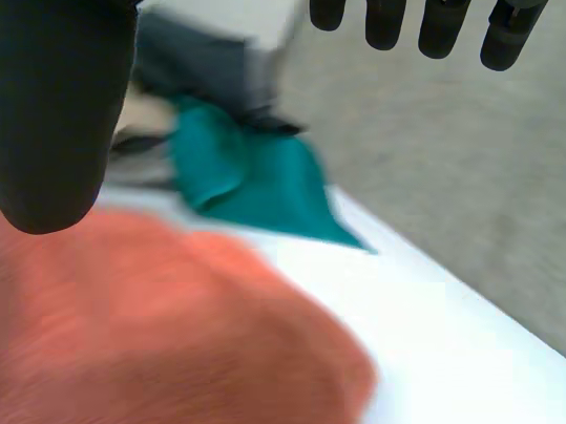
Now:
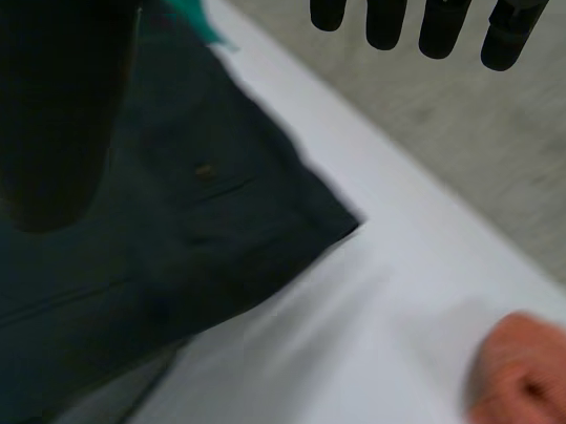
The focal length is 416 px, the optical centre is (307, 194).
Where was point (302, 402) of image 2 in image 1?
out of view
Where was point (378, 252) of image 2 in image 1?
out of view
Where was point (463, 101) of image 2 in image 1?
out of view
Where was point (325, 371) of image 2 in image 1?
out of view
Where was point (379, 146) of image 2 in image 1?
out of view
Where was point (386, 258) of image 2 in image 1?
out of view
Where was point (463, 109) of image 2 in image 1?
out of view
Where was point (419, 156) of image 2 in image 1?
out of view
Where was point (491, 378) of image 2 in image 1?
out of view
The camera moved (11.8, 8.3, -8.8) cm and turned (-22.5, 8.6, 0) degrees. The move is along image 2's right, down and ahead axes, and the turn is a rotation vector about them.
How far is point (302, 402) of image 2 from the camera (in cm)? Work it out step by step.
Match in image 1: out of view, so can't triangulate
Estimated depth ≈ 26.0 cm
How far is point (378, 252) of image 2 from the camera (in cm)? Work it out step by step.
Match in image 1: out of view, so can't triangulate
Estimated depth ≈ 43.3 cm
